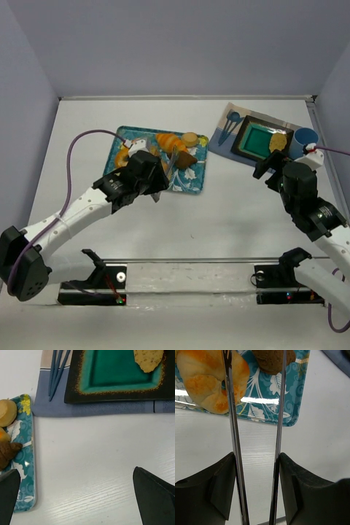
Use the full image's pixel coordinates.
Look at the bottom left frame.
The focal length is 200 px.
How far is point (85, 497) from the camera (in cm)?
36.2
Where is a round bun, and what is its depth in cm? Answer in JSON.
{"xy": [4, 411], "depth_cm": 44.4}
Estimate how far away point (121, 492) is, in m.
0.336
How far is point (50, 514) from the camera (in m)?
0.383
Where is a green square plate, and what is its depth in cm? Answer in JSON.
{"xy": [112, 361], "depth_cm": 38.8}
